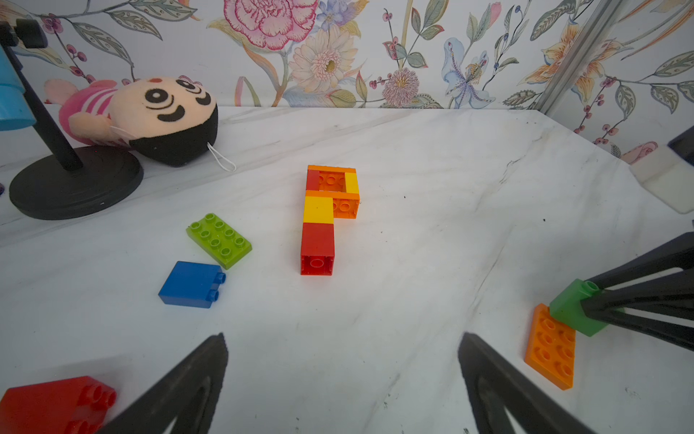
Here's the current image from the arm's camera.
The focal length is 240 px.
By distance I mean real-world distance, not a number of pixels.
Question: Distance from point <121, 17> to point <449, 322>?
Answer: 0.605m

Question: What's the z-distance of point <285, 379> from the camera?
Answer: 0.182m

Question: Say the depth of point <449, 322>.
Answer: 0.228m

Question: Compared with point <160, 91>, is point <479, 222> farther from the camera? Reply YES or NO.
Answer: YES

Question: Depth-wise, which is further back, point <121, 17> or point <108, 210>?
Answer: point <121, 17>

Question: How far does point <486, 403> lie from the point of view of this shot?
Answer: 0.082m

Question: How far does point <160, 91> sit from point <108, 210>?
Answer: 0.137m

